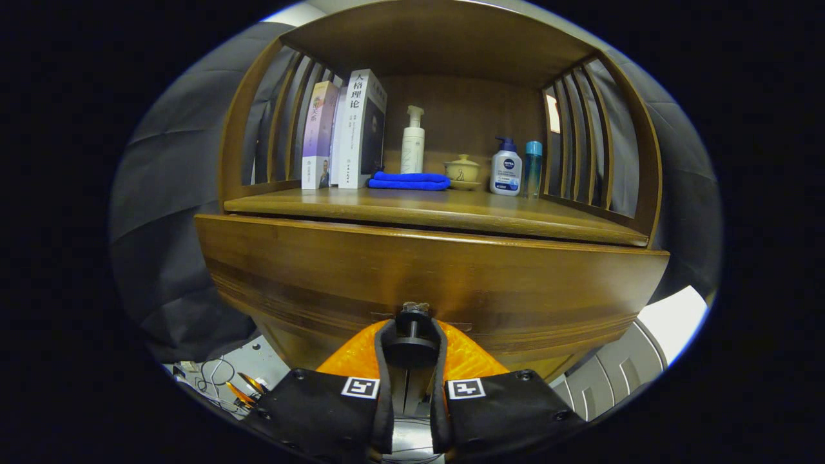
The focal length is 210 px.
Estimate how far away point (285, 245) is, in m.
0.148
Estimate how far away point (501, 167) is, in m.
0.365
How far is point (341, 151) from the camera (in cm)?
29.3
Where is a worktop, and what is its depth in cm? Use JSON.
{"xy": [438, 212], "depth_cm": 15.9}
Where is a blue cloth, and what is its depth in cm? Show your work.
Pixel: (409, 178)
Edges: (369, 180), (450, 182)
Size in pixels = sqrt((450 - 369)^2 + (182 - 180)^2) = 81 px
True size: about 13.2 cm
Distance = focal length * true size / size in pixels = 210 * 13.2 / 81 = 34.2 cm
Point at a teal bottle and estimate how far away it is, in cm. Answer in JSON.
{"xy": [533, 167], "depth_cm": 35.7}
